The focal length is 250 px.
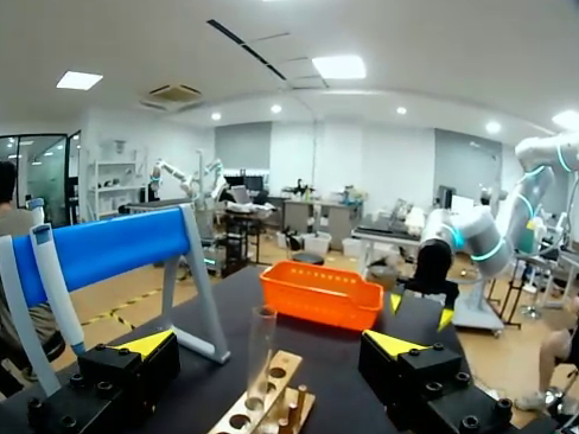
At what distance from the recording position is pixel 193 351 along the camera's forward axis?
1.303ft

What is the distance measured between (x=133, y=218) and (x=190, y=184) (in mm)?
2727

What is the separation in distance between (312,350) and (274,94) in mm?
4143

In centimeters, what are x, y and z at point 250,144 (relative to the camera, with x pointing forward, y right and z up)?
(591.1, -90.5, 178.6)

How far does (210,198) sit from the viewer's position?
3.129 meters

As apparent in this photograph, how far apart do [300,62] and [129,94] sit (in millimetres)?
2800

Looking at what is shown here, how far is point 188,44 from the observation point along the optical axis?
6.983ft

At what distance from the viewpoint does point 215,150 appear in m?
6.273

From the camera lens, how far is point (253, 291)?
68.8 cm

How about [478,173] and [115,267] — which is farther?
[478,173]

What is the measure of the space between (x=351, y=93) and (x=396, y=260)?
2.522 metres

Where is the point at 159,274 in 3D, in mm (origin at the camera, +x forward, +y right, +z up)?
(2545, -1474, -637)

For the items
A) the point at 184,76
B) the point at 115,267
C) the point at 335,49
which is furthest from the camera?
the point at 184,76

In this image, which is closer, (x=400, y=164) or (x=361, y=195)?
(x=361, y=195)

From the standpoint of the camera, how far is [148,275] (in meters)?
2.468

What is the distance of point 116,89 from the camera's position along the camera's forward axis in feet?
9.535

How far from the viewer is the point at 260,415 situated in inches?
7.65

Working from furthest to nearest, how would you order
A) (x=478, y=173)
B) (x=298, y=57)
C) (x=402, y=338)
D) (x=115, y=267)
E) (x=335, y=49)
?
(x=478, y=173)
(x=298, y=57)
(x=335, y=49)
(x=402, y=338)
(x=115, y=267)

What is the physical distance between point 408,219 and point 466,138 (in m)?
3.852

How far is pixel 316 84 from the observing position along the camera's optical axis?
353.3 cm

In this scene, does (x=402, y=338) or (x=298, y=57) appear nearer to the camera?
(x=402, y=338)

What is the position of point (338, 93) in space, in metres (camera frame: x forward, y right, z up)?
(3.551, 0.792, 1.939)

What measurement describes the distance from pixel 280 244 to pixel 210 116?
10.866ft
